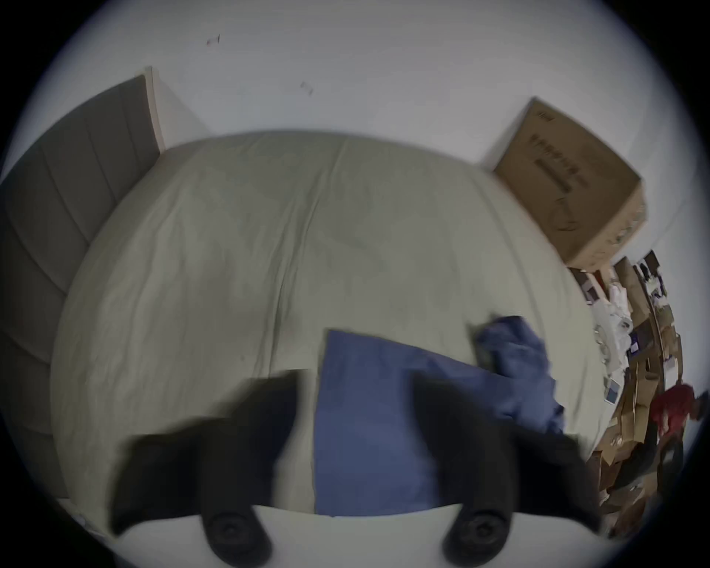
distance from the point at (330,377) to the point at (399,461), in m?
0.129 metres
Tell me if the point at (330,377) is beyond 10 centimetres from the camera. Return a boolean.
True
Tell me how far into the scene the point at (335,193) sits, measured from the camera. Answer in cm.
40.7 centimetres
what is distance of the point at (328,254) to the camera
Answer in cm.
31.6 centimetres
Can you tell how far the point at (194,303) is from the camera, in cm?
23.3 centimetres
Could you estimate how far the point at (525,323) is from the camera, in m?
0.272 metres
